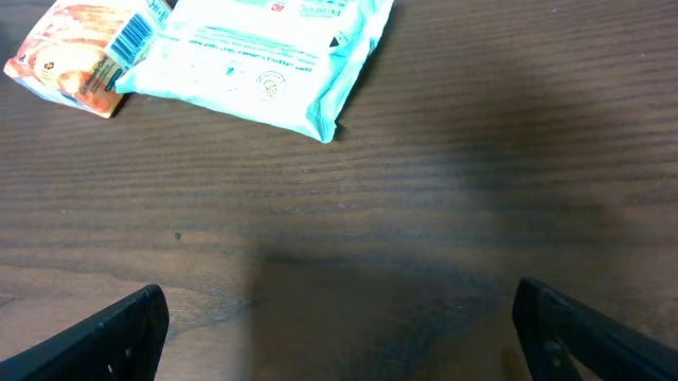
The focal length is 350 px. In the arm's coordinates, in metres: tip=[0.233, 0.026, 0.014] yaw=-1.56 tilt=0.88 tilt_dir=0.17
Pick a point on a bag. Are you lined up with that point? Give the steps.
Bag: at (255, 58)
Where the gripper would land if lowered vertically: (350, 321)
Offset right in the image ≈ -0.034 m
Offset up in the image ≈ 0.100 m
Image right, in the arm's axes = (cos(yaw), sin(yaw)) = (cos(-1.56), sin(-1.56)) = (0.011, -1.000)
Image up, in the arm's axes = (-sin(yaw), cos(yaw)) = (1.000, 0.011)
Move = offset right × image right + offset up × image up = -0.034 × (0.011, -1.000) + 0.100 × (1.000, 0.011) = (0.100, 0.035) m
Goal = tip + move = (0.233, 0.026) + (0.100, 0.035) = (0.333, 0.061) m
Distance to move = √(0.100² + 0.035²) = 0.106 m
Lined up (within 0.02 m)? 0.106 ≥ 0.02, so no
